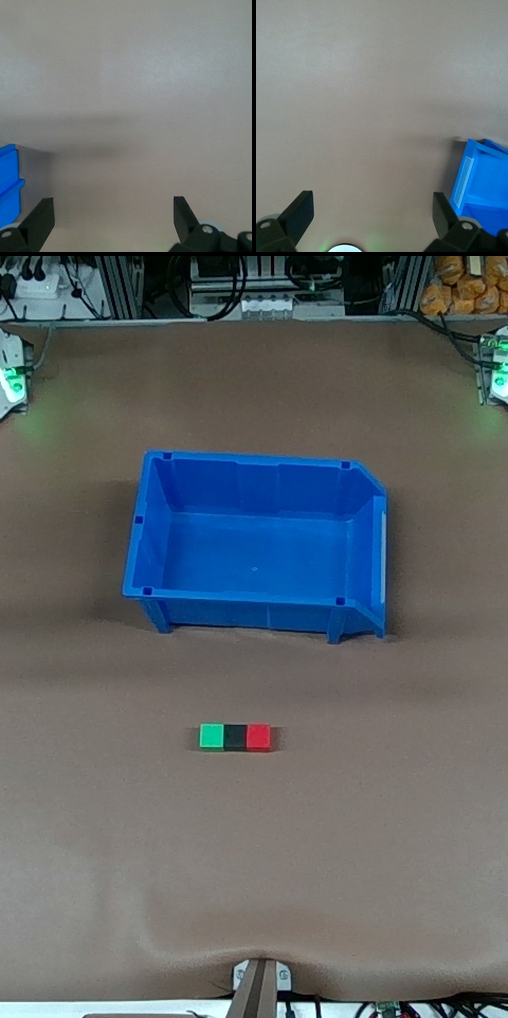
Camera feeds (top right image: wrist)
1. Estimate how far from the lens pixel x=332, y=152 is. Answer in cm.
62.4
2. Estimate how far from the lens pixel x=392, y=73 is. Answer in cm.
56.7
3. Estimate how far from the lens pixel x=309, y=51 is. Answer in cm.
56.1
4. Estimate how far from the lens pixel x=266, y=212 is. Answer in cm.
67.7
